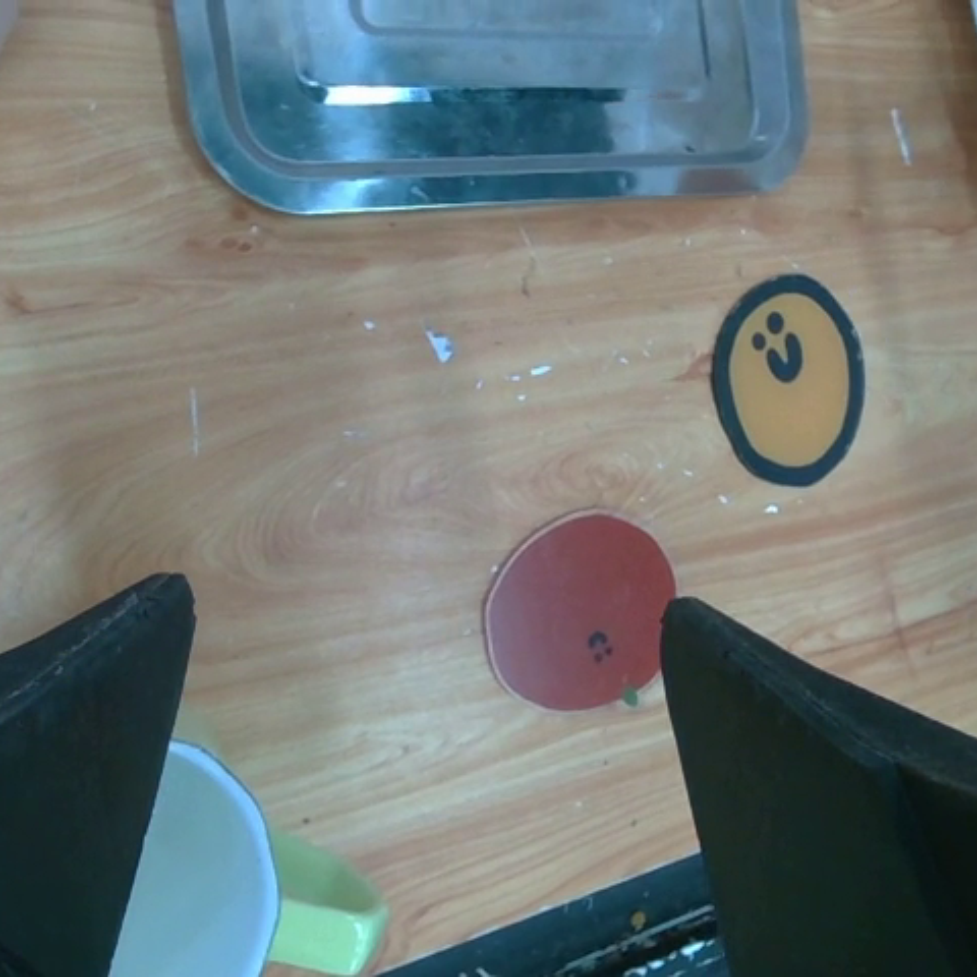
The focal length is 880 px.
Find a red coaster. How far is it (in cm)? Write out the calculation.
Location: (583, 589)
Edges: (555, 710), (598, 511)
Span in pixels = sqrt((598 - 555)^2 + (710 - 511)^2) = 204 px
Actual span: about 8.1 cm
Depth = focal length * actual span / span in pixels = 880 * 8.1 / 204 = 34.9 cm
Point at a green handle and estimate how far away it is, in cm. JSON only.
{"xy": [332, 925], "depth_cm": 21.5}
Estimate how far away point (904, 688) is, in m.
0.411
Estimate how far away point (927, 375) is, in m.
0.412
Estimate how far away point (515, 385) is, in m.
0.339
